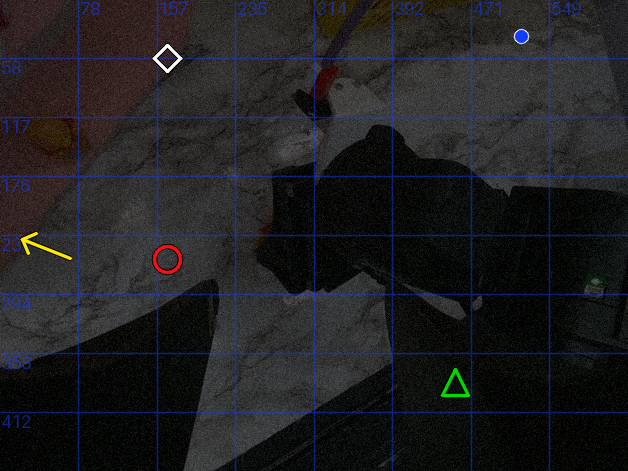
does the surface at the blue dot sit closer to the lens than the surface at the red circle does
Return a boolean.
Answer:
False
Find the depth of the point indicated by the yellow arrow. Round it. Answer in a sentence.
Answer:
I'd say 30 centimetres.
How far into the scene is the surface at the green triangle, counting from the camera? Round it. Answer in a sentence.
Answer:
It's roughly 7 centimetres from the lens.
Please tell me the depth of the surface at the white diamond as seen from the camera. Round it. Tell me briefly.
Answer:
Looks like 33 centimetres.
